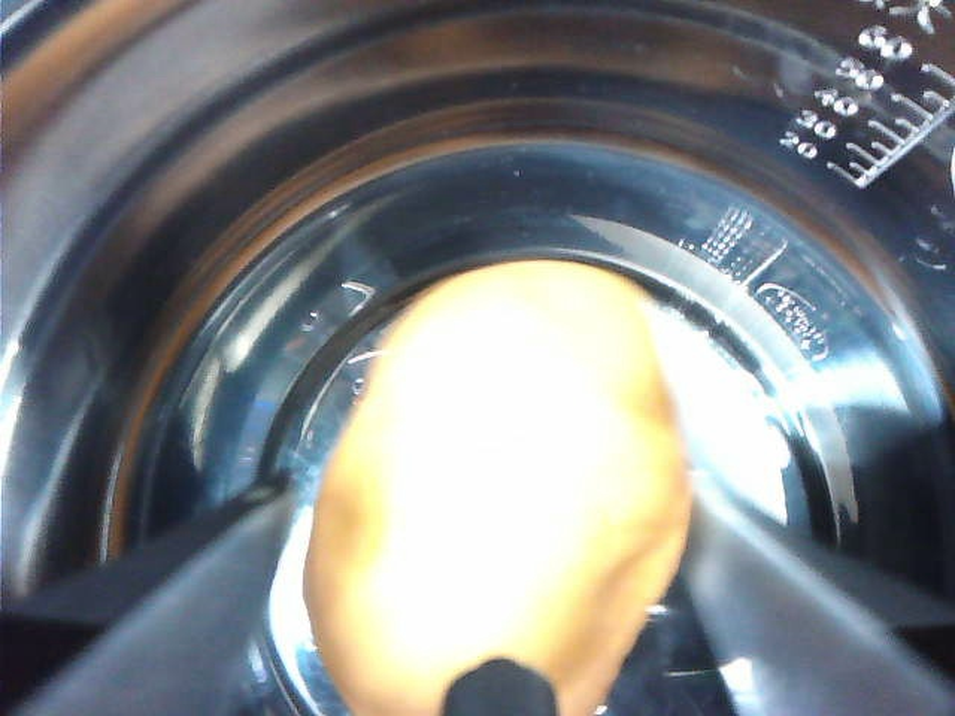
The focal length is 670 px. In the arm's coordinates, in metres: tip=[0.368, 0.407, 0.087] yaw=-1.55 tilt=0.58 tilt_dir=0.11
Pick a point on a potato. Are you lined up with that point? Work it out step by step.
Potato: at (500, 478)
Spot straight below the gripper: (488, 486)
Offset right in the image ≈ 0.004 m
Offset up in the image ≈ 0.000 m
Image right, in the arm's axes = (cos(yaw), sin(yaw)) = (cos(-1.55), sin(-1.55)) = (0.021, -1.000)
Image up, in the arm's axes = (-sin(yaw), cos(yaw)) = (1.000, 0.021)
Move = offset right × image right + offset up × image up = 0.004 × (0.021, -1.000) + 0.000 × (1.000, 0.021) = (0.000, -0.004) m
Target = tip + move = (0.368, 0.407) + (0.000, -0.004) = (0.368, 0.403) m
Length of the move = √(0.000² + (-0.004)²) = 0.004 m
Lined up (within 0.02 m)? 0.004 < 0.02, so yes
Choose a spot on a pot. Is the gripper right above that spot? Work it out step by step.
Pot: at (136, 224)
Spot straight below the gripper: (488, 486)
Offset right in the image ≈ -0.066 m
Offset up in the image ≈ 0.047 m
Image right, in the arm's axes = (cos(yaw), sin(yaw)) = (cos(-1.55), sin(-1.55)) = (0.021, -1.000)
Image up, in the arm's axes = (-sin(yaw), cos(yaw)) = (1.000, 0.021)
Move = offset right × image right + offset up × image up = -0.066 × (0.021, -1.000) + 0.047 × (1.000, 0.021) = (0.046, 0.067) m
Target = tip + move = (0.368, 0.407) + (0.046, 0.067) = (0.414, 0.474) m
Length of the move = √(0.046² + 0.067²) = 0.081 m
Lined up (within 0.02 m)? 0.081 ≥ 0.02, so no
